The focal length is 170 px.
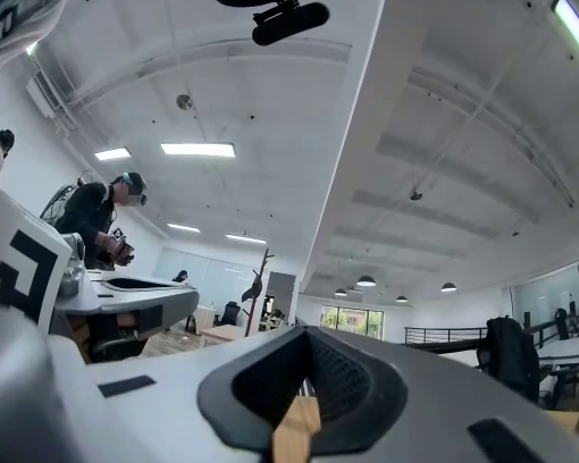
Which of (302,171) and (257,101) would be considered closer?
(257,101)

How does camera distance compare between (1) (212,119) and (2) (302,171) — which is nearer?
(1) (212,119)

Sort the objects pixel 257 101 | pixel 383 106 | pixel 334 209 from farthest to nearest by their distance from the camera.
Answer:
pixel 257 101 > pixel 334 209 > pixel 383 106

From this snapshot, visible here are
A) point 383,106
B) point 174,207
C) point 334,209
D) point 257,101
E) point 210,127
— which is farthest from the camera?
point 174,207

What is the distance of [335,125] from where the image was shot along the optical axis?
6.804ft

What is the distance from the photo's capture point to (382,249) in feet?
14.208

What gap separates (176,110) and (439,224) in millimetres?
5535

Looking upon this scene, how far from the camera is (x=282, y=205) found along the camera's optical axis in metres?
4.001

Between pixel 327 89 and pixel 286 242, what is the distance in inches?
171.79

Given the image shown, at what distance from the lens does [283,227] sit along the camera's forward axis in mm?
4913

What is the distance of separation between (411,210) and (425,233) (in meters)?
1.053

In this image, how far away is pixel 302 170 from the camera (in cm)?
293.9

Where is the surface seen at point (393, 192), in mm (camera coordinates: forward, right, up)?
(2815, 1901, 751)

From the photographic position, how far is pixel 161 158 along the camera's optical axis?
3.187m

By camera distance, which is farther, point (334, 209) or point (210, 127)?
point (210, 127)

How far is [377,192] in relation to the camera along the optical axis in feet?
9.635

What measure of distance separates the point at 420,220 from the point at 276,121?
11.417 ft

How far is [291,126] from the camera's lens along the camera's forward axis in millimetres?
2247

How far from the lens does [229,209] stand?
4.567 m

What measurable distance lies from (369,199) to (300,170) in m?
1.460

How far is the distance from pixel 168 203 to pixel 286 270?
4313 millimetres

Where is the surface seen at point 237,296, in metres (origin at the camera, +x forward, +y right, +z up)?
(5.040, -1.631, -2.009)

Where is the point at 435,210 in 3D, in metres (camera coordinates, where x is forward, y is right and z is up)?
(2.841, 2.995, 0.485)
